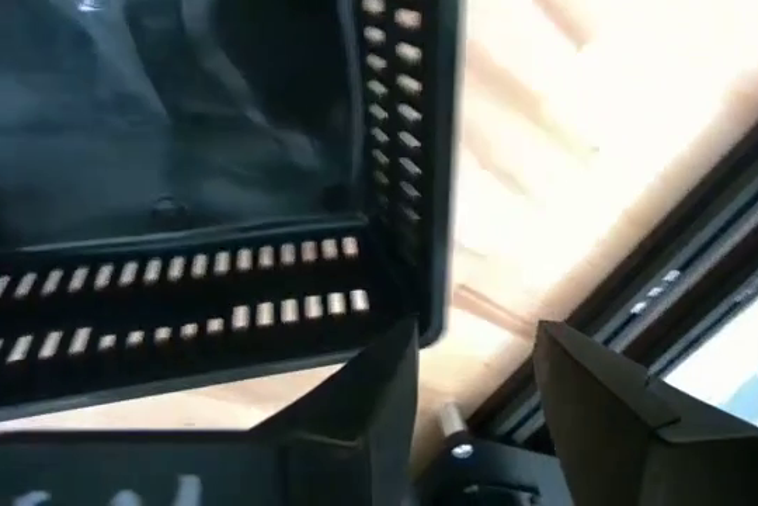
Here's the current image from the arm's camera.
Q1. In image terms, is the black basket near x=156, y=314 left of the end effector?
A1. yes

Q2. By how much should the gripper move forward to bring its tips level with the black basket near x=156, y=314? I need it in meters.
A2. 0.029 meters

